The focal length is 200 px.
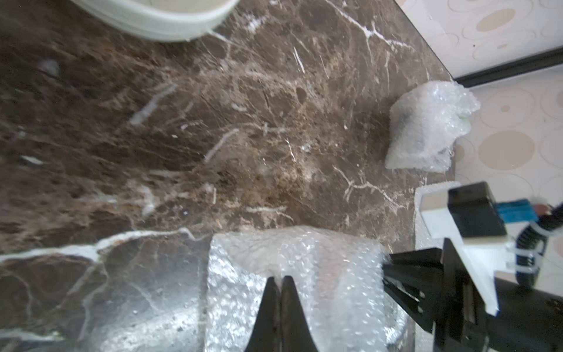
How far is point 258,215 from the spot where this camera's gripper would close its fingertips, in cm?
10.0

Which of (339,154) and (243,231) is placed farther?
(339,154)

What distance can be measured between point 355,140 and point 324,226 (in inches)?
4.96

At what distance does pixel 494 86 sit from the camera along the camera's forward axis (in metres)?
0.583

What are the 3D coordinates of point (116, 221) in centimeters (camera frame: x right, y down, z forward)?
(-10.6, 2.8, 12.9)

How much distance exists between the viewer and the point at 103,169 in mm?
125

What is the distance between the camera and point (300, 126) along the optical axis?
0.223 meters

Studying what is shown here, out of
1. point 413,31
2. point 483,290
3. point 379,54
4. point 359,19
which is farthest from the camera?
point 413,31

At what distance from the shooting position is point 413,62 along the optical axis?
404 mm

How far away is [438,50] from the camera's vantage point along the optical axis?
521mm

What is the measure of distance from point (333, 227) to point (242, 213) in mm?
135

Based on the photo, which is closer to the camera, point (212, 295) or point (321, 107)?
point (212, 295)

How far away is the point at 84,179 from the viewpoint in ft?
0.395

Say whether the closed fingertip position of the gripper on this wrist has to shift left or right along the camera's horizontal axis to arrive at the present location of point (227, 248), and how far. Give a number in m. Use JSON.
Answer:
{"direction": "left", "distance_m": 0.044}

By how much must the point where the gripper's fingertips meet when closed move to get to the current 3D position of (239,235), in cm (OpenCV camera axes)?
(-3.5, 0.0, 8.5)

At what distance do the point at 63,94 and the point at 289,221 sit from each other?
193 millimetres

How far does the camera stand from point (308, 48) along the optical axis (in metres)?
0.230

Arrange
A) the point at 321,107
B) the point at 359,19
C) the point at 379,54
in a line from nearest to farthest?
the point at 321,107
the point at 359,19
the point at 379,54

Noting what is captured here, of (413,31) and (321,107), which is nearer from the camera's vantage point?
(321,107)

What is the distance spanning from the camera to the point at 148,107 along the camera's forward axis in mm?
139

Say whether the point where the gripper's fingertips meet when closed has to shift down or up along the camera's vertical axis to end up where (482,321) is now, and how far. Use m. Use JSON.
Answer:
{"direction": "down", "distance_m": 0.055}

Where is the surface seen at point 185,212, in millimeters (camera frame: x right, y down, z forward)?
(-73, 26, 154)

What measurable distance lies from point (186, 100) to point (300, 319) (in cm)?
15.5

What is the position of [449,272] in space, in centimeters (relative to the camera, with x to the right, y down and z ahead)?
(16.2, 8.5, 18.7)

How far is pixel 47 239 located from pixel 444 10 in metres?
0.676

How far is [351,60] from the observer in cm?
27.9

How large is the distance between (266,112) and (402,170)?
315mm
